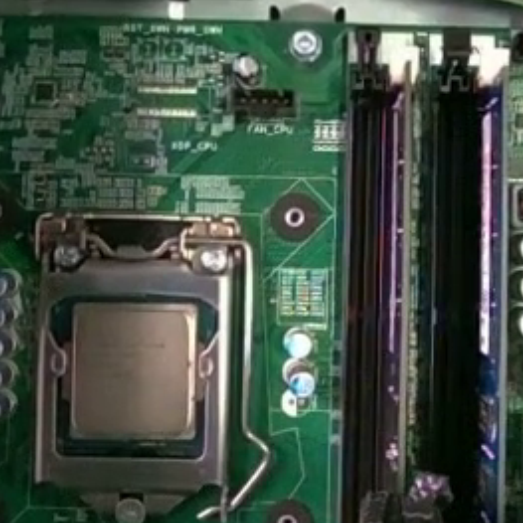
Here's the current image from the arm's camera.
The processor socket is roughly 3.0 centimeters across.
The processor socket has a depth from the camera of 18.9 centimeters.
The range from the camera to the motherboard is 19.8 centimeters.
